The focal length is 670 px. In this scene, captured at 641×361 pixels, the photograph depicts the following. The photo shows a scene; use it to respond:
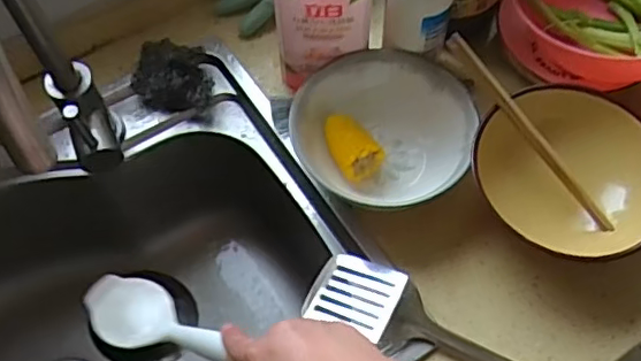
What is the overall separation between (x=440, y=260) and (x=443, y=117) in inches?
5.38

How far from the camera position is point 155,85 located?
0.699 m

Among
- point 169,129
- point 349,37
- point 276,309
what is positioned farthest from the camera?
point 276,309

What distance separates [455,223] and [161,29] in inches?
14.74

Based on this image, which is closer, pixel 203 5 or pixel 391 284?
pixel 391 284

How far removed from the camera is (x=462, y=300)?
594 mm

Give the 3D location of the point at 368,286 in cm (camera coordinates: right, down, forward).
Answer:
(4.4, 9.8, 60.8)

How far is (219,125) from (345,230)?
0.594 feet

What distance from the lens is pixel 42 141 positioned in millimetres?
378

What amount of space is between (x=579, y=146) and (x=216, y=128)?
0.363m

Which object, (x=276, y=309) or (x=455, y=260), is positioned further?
(x=276, y=309)

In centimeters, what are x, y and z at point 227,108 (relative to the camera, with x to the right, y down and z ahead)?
(-9.8, -7.6, 71.3)

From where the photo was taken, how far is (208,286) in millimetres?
822

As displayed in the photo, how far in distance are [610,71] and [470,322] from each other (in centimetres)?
28.6

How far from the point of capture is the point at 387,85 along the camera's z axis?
66.3 centimetres

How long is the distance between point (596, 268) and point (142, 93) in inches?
19.17

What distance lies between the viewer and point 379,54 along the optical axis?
0.663m

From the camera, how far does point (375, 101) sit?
66.8cm

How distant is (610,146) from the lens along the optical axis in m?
0.586

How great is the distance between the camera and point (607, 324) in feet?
1.920

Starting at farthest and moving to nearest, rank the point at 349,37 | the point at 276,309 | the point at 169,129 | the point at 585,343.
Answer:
the point at 276,309 > the point at 169,129 > the point at 349,37 > the point at 585,343

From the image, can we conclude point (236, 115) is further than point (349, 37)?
Yes

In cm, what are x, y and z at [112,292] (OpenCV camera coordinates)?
(-18.2, 9.8, 59.1)
